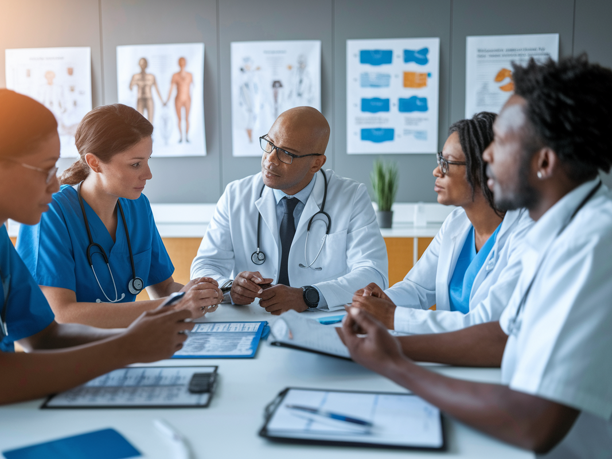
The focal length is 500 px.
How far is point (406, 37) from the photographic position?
371 cm

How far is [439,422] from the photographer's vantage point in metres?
0.91

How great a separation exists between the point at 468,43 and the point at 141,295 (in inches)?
117

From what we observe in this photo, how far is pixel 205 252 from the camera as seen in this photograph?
236 cm

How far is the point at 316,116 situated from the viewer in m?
2.40

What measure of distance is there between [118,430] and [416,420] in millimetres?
548

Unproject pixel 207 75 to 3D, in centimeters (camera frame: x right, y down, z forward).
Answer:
(-76, -119, 382)

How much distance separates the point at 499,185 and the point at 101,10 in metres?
3.69

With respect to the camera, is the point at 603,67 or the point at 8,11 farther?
the point at 8,11

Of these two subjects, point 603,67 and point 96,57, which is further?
point 96,57

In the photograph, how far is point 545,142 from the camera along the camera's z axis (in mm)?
999

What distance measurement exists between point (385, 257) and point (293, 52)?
210 centimetres

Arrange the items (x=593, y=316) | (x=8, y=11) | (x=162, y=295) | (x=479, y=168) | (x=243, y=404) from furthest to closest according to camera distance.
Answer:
(x=8, y=11)
(x=162, y=295)
(x=479, y=168)
(x=243, y=404)
(x=593, y=316)

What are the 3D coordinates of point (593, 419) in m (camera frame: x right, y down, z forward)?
(0.59, 0.39, 1.04)

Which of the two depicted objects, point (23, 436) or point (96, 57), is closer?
point (23, 436)

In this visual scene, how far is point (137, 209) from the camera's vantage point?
6.79 ft

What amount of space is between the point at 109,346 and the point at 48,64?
3.53 m

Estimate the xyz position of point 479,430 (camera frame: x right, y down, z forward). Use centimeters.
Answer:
(30, 35, 89)

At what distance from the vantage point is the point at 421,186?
3872 mm

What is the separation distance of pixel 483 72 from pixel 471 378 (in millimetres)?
3089

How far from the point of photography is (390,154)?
12.7 ft

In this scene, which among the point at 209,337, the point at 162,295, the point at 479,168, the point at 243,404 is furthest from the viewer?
the point at 162,295

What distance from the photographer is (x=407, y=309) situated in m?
1.54
